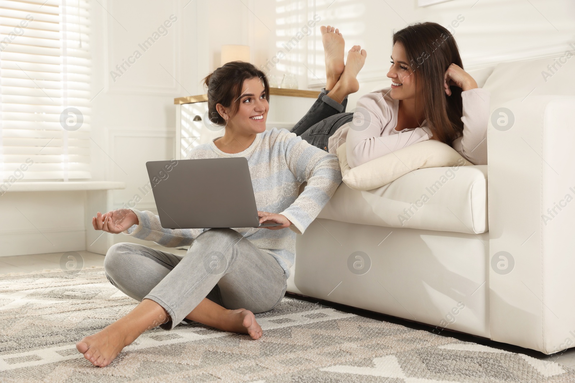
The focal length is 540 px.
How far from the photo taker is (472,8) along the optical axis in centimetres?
246

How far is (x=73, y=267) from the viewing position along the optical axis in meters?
2.77

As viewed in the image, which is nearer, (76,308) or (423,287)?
(423,287)

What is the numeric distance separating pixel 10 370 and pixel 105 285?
3.47 ft

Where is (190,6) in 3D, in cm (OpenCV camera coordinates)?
(-69, -131, 383)

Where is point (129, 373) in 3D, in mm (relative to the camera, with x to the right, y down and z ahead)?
(-317, 367, 1085)

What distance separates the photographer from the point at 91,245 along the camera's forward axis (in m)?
3.38

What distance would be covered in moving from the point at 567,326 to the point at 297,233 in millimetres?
684

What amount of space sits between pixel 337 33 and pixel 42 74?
1.99m

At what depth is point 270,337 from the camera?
1370 mm

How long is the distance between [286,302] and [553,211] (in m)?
0.95

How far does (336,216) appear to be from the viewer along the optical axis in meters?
1.64

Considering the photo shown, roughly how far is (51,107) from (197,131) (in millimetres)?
917

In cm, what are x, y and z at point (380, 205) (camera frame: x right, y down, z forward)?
(25, 4, 147)

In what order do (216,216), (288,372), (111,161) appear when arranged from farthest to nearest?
1. (111,161)
2. (216,216)
3. (288,372)

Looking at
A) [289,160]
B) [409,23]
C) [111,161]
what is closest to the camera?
[289,160]

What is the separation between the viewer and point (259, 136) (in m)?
1.69

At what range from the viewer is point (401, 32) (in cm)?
161

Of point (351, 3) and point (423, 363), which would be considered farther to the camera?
point (351, 3)

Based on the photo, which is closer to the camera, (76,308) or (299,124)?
(76,308)

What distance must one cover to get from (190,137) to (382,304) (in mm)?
2109

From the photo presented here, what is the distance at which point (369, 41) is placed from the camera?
119 inches

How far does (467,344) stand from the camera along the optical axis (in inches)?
51.5
